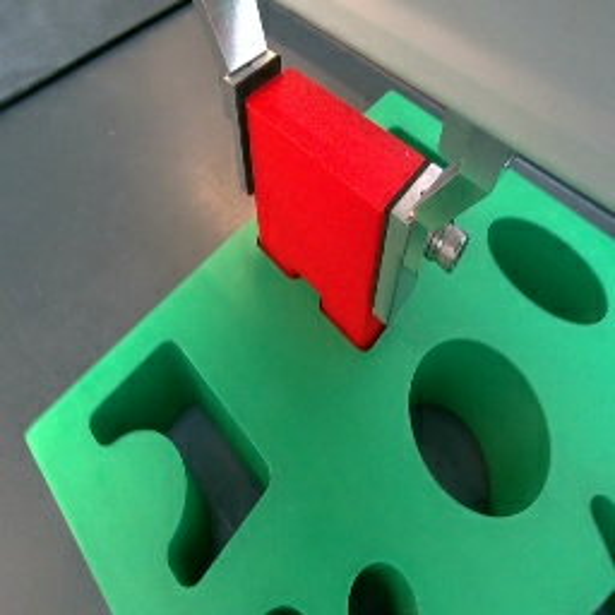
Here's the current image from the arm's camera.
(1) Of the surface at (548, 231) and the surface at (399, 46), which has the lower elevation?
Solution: the surface at (548, 231)
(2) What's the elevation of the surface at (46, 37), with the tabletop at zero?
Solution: 19 millimetres
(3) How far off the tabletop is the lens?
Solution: 181 millimetres
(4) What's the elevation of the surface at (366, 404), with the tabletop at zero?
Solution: 50 millimetres
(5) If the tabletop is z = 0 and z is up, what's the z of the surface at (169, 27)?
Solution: 0 millimetres
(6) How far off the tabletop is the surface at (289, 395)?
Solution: 50 millimetres
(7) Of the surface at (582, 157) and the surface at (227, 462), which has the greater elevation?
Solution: the surface at (582, 157)
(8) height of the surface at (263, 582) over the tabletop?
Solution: 50 millimetres
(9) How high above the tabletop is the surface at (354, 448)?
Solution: 50 millimetres
